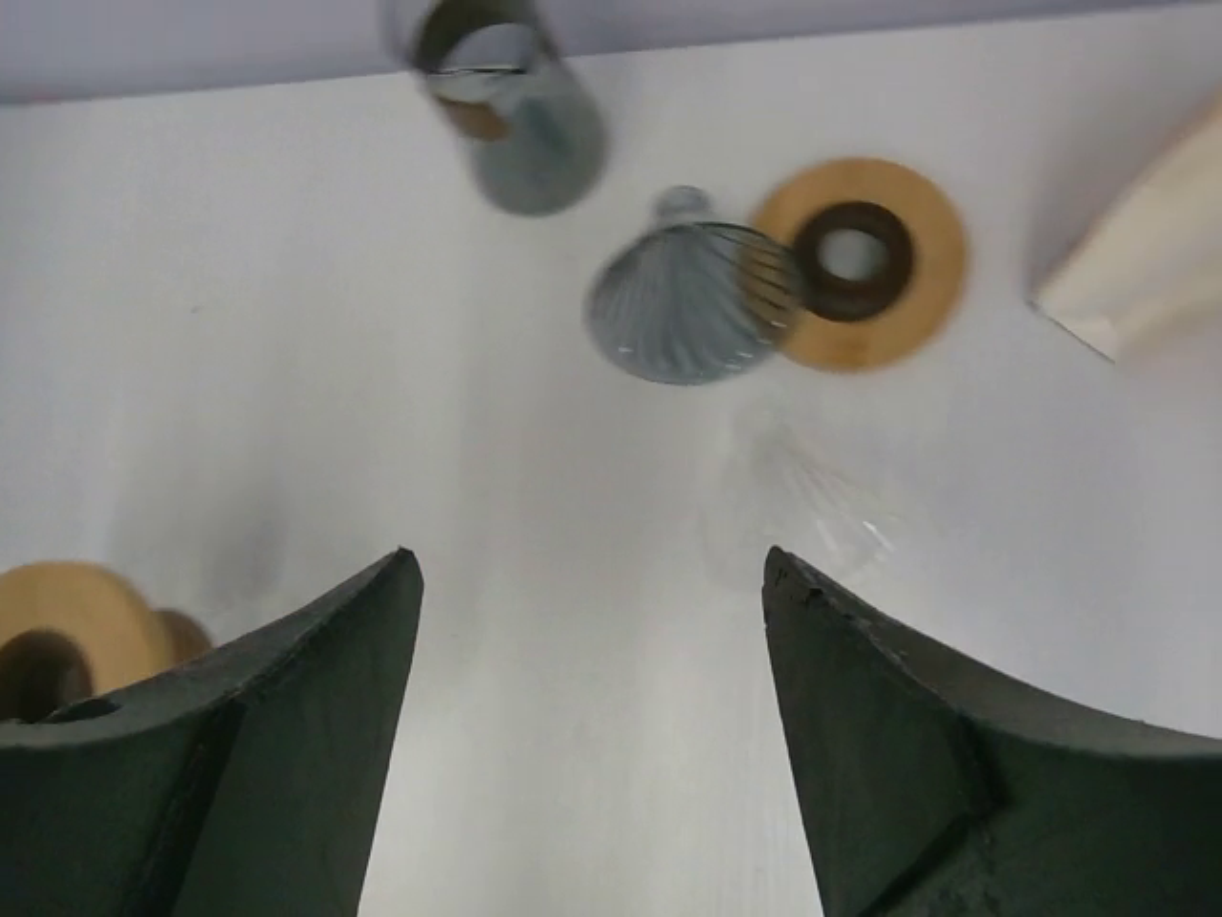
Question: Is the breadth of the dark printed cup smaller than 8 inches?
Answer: This image doesn't seem to have a dark printed cup in it.

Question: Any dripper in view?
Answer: Yes.

